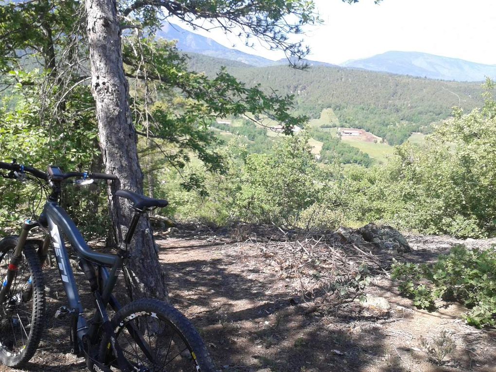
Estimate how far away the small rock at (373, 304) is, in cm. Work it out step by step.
Endpoints: (361, 301), (390, 307)
Actual span ~ 31.4 cm
Span in pixels = sqrt((390 - 361)**2 + (307 - 301)**2) = 30 px
Focal length ~ 360 px
Distance from the camera = focal length * actual span / span in pixels = 360 * 31.4 / 30 = 376.8 cm
